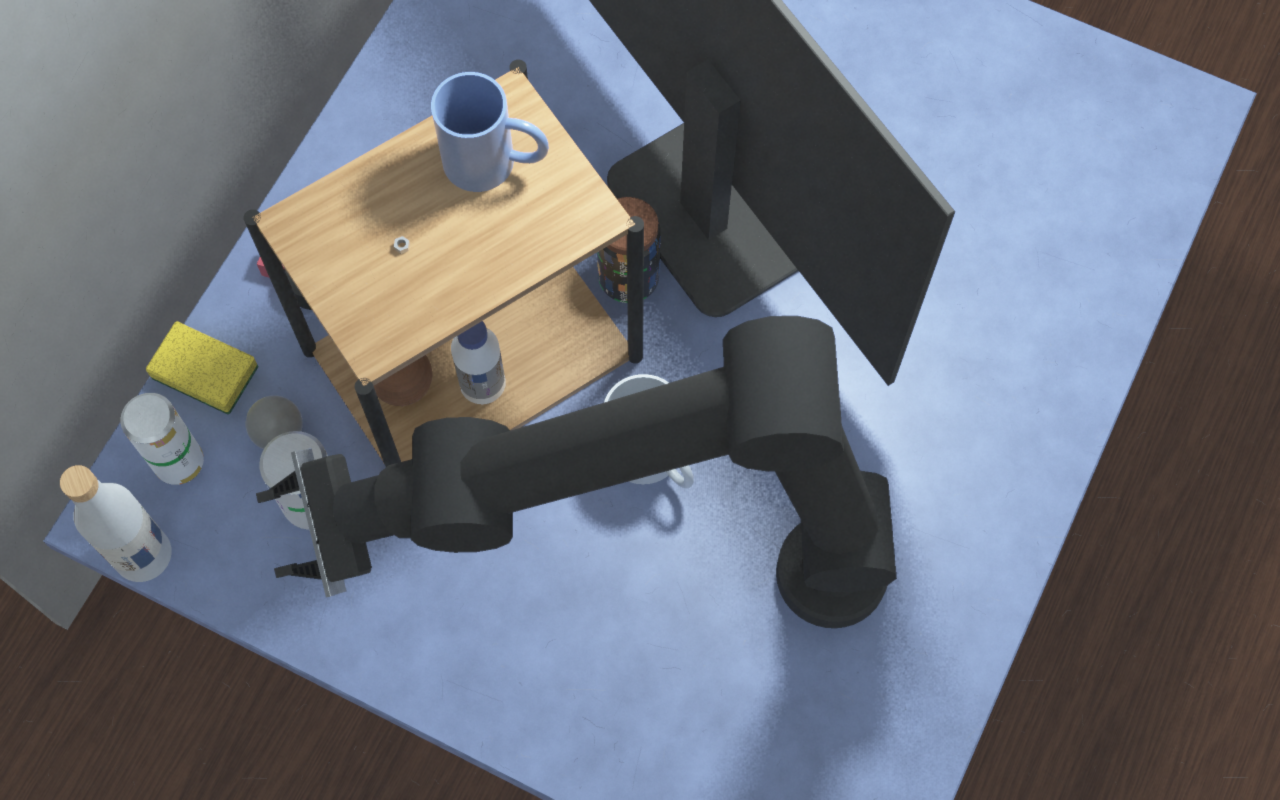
Question: Tell me how far into the scene the monitor @ (781, 166) sits, measured from the camera. [m] Roughly is fine. Leave out the unit.
Answer: 1.7

Question: Tell me how far it is between the monitor @ (781, 166) and the point at (415, 368). [m] Roughly is fine. Leave out the unit.
Answer: 0.4

Question: What is the distance between the camera and the point at (857, 147) in m? Roughly is fine. Leave out the unit.
Answer: 1.5

Question: Need the closer of the point at (125, 91) and the mug @ (475, 114) to the camera.
Answer: mug @ (475, 114)

